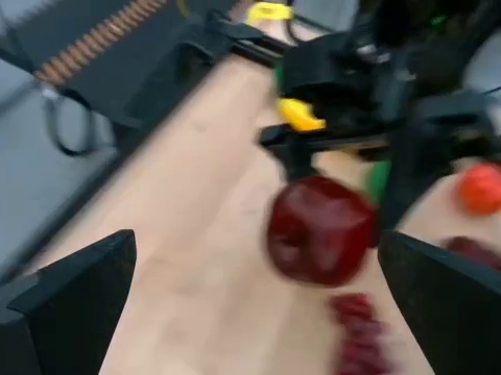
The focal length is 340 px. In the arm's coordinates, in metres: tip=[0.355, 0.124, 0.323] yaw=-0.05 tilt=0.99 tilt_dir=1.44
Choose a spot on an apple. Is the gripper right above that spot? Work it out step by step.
Apple: at (321, 229)
Where the gripper would land: below the image
Error right in the image ≈ 0.056 m
Error up in the image ≈ 0.052 m
Image right, in the arm's axes = (cos(yaw), sin(yaw)) = (cos(-0.05), sin(-0.05)) = (0.999, -0.050)
Image up, in the arm's axes = (-sin(yaw), cos(yaw)) = (0.050, 0.999)
Move = error right × image right + error up × image up = 0.056 × (0.999, -0.050) + 0.052 × (0.050, 0.999) = (0.059, 0.049) m
Target = tip + move = (0.355, 0.124) + (0.059, 0.049) = (0.414, 0.173) m
Distance to move = √(0.059² + 0.049²) = 0.077 m
Lined up (within 0.02 m)? 0.077 ≥ 0.02, so no
